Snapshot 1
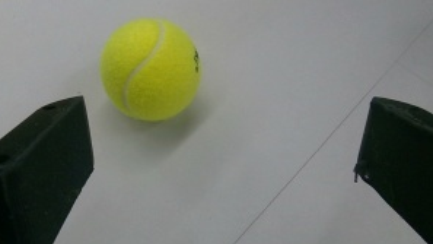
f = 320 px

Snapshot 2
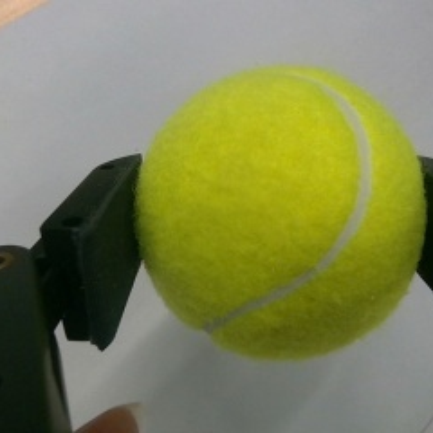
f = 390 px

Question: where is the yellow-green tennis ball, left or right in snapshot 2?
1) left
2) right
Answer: 2) right

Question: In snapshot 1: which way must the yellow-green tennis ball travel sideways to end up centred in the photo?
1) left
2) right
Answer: 2) right

